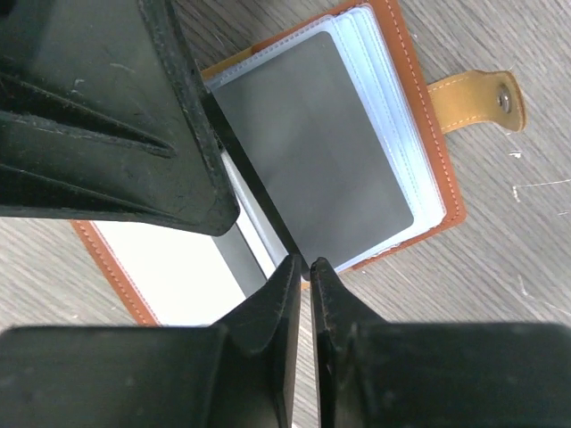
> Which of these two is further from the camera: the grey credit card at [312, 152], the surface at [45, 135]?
The grey credit card at [312, 152].
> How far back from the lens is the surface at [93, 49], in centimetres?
8.4 cm.
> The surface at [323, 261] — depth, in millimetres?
135 mm.
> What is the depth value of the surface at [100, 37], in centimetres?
8.3 cm.
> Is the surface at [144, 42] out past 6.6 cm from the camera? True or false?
True.
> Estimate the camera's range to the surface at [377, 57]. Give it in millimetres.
146 mm.
